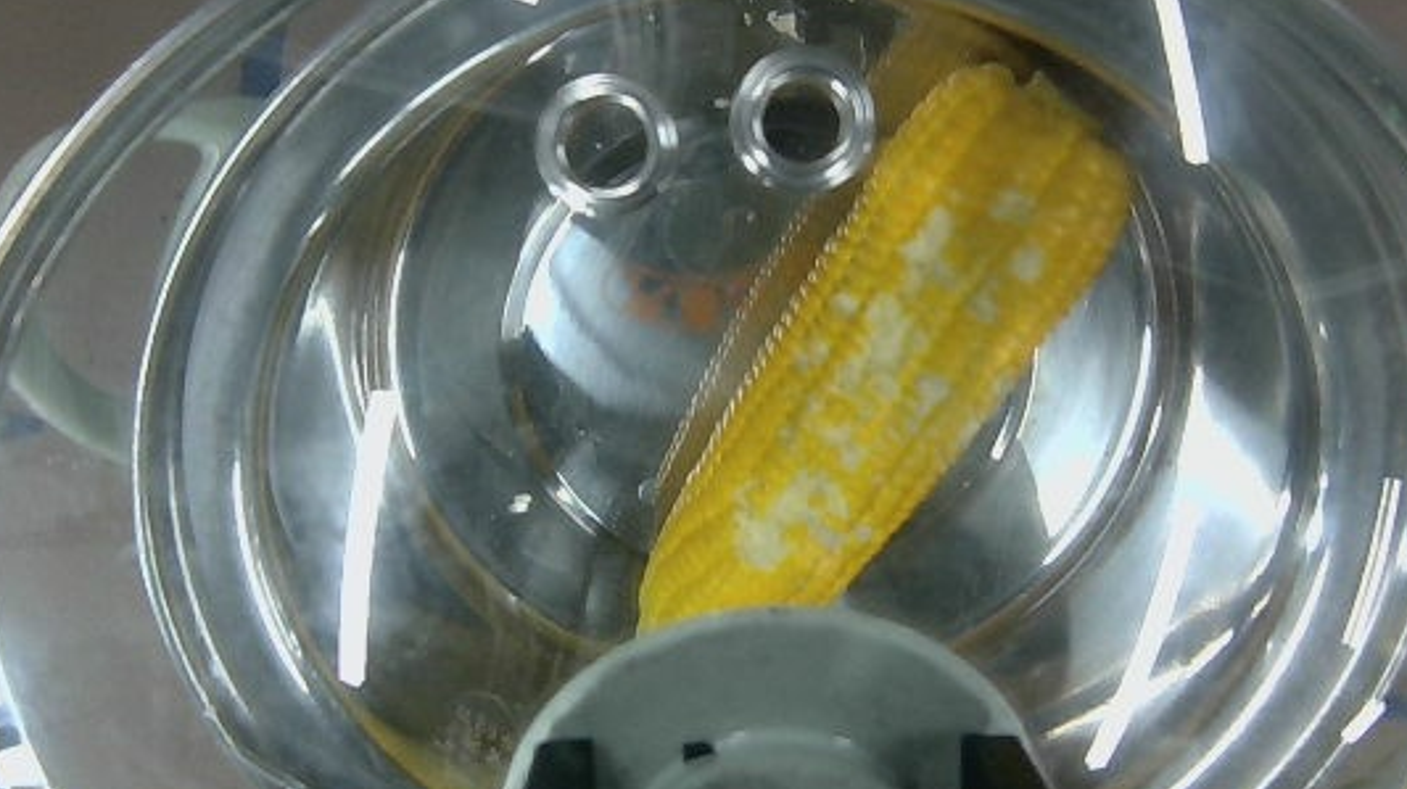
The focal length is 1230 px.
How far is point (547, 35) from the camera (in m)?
0.196
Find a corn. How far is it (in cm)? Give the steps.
Pixel: (988, 212)
Endpoints: (783, 315), (968, 438)
Apparent span = √((968 - 783)² + (438 - 315)²) = 222 px
Actual span ≈ 4.7 cm
Depth = focal length × actual span / apparent span = 1230 × 4.7 / 222 = 26.0 cm
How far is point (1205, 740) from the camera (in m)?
0.243
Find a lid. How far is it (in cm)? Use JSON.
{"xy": [191, 608], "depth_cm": 22.9}
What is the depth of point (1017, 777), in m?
0.141
